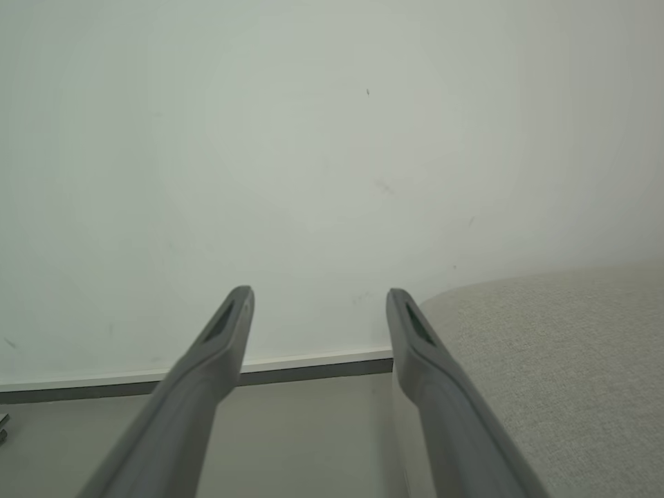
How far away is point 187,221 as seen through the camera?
657 mm

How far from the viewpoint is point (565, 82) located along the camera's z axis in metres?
0.577

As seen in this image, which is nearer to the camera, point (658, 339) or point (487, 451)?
point (487, 451)

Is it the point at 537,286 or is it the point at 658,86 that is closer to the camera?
the point at 537,286

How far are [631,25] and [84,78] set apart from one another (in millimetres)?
894

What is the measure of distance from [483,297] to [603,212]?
1.435ft

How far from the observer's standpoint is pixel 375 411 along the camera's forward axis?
0.692 m

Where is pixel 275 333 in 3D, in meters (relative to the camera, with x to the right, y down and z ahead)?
(-0.131, 0.192, 0.756)

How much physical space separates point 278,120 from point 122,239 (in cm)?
39.2

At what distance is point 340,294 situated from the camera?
0.722 meters

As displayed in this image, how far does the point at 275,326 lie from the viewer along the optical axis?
749 millimetres

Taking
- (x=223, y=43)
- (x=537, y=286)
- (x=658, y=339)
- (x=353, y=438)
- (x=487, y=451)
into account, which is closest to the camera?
(x=487, y=451)

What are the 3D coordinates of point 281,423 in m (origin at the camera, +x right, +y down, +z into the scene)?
(-0.108, 0.371, 0.690)

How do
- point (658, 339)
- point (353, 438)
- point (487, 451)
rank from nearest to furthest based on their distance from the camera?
point (487, 451), point (658, 339), point (353, 438)

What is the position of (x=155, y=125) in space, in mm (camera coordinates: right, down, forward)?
(-308, -215, 594)

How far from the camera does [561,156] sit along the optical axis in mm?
622

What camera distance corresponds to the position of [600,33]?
549 mm

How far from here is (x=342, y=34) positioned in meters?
0.550

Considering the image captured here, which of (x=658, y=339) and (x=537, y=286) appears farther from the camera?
(x=537, y=286)

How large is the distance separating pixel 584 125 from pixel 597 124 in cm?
2.3

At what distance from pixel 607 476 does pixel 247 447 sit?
619 millimetres

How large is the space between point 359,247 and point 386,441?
0.382 metres

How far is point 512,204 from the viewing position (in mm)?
654
